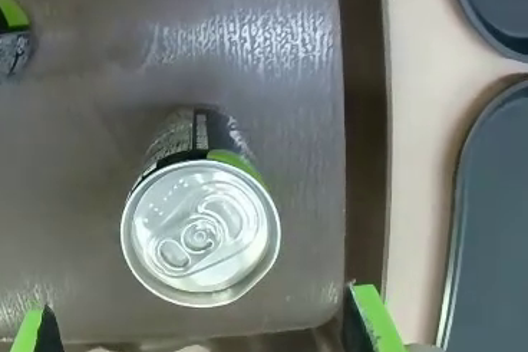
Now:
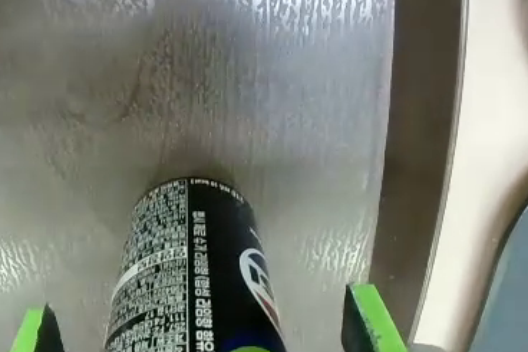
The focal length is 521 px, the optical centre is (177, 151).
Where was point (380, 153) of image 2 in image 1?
[341, 87]
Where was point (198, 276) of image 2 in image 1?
[203, 133]
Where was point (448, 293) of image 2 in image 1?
[420, 217]
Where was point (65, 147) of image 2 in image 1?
[103, 92]
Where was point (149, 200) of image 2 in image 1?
[167, 121]
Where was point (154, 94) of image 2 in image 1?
[168, 48]
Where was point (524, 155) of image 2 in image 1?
[464, 90]
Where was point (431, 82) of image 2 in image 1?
[369, 25]
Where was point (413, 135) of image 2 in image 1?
[363, 69]
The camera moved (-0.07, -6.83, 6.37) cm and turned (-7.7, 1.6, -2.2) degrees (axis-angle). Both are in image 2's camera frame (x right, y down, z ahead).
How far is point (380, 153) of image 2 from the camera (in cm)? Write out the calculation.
In image 1: (341, 87)
Lens distortion: too large to triangulate
Depth: about 20.4 cm
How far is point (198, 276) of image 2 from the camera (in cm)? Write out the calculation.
In image 1: (203, 133)
Lens distortion: small
Corrected for the turn = (203, 133) rotated by (7.7, -1.6, 2.2) degrees = (191, 63)
Shift in y = 63 - 276 = -213 px
Pixels from centre = 63 - 151 = -88 px
Depth = (focal length * move down - pixels from centre * move ahead) / shift = (521 * (-6.83) - (-88) * 6.37) / (-213) = (-3558.43 - (-560.56)) / (-213) = -2997.87 / (-213) = 14.1 cm
